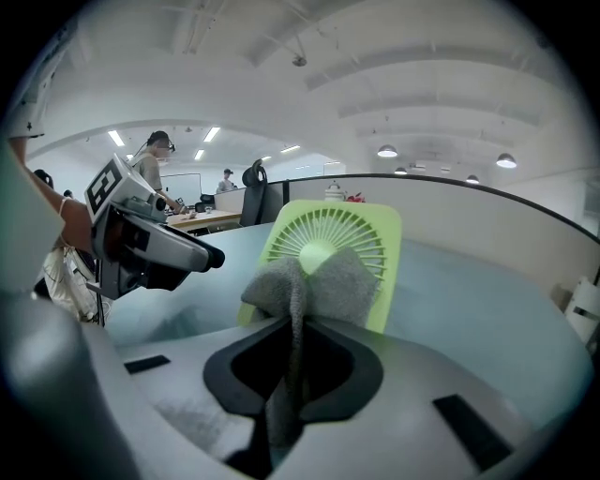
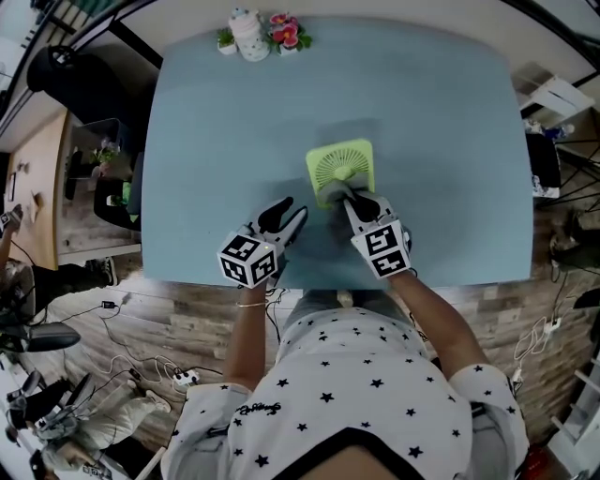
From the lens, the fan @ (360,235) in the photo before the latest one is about 12.4cm away.
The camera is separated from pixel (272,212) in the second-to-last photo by 100.7cm.
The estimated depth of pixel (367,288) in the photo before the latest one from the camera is 10.8cm.
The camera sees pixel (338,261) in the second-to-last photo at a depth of 11.1cm.
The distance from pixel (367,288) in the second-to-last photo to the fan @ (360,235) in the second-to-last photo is 4.8cm.
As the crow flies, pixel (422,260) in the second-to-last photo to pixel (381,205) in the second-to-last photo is 32.0cm.
